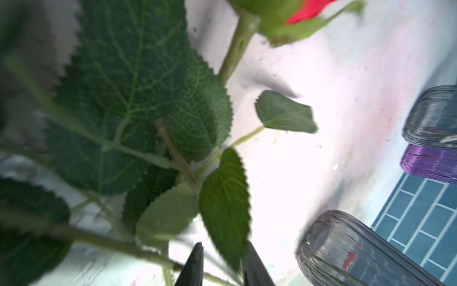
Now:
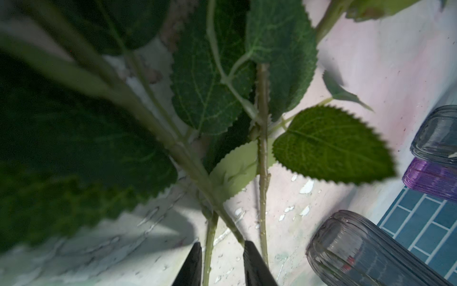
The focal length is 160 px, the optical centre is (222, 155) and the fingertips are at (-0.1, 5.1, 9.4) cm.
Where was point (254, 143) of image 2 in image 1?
[184, 183]
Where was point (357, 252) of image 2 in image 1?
[349, 255]
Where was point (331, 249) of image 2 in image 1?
[319, 255]
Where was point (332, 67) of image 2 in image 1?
[276, 83]
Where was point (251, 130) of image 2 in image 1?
[175, 173]
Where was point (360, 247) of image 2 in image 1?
[351, 249]
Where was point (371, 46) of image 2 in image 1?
[322, 52]
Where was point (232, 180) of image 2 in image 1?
[171, 221]
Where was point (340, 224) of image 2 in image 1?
[326, 227]
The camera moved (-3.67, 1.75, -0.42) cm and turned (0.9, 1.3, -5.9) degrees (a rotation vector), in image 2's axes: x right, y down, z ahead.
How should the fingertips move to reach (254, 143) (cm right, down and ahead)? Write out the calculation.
In image 1: (184, 183)
Lens distortion: small
Corrected for the turn = (184, 183) rotated by (-0.9, -1.3, 5.9) degrees = (177, 181)
Shift in x = 177 - 254 = -77 px
Pixels from centre = 177 - 222 = -45 px
Depth = (focal length * move right - pixels from centre * move ahead) / shift = (160 * (-3.67) - (-45) * (-0.42)) / (-77) = (-587.2 - 18.9) / (-77) = -606.1 / (-77) = 7.9 cm
Right of the camera = (x - centre x) * depth / focal length = (254 - 222) * 7.9 / 160 = 1.6 cm
Down from the camera = (y - centre y) * depth / focal length = (143 - 155) * 7.9 / 160 = -0.6 cm
Offset = (right, down, depth) - fingertips = (1.6, -0.6, 7.9) - (-0.1, 5.1, 9.4) = (1.7, -5.7, -1.5) cm
If I closed now, would that point be between the fingertips? no
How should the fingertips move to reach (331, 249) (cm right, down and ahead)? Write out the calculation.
In image 1: (319, 255)
Lens distortion: small
Corrected for the turn = (319, 255) rotated by (-0.9, -1.3, 5.9) degrees = (304, 267)
Shift in x = 304 - 331 = -27 px
Pixels from centre = 304 - 222 = 82 px
Depth = (focal length * move right - pixels from centre * move ahead) / shift = (160 * (-3.67) - 82 * (-0.42)) / (-27) = (-587.2 - (-34.44)) / (-27) = -552.76 / (-27) = 20.5 cm
Right of the camera ≈ 14.0 cm
Down from the camera ≈ 11.1 cm
Offset = (right, down, depth) - fingertips = (14.0, 11.1, 20.5) - (-0.1, 5.1, 9.4) = (14.1, 6.0, 11.1) cm
If I closed now, would that point be between the fingertips? no
